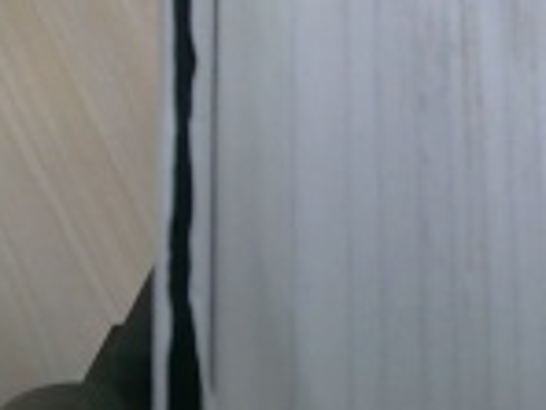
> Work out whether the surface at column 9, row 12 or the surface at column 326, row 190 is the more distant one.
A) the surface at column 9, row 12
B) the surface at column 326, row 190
A
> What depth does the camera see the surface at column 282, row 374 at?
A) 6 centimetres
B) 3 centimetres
A
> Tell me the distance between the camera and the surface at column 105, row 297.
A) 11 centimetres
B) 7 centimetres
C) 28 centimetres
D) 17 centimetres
C
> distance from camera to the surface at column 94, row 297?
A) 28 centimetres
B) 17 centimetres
A
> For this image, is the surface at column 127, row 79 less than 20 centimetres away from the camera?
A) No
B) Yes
A
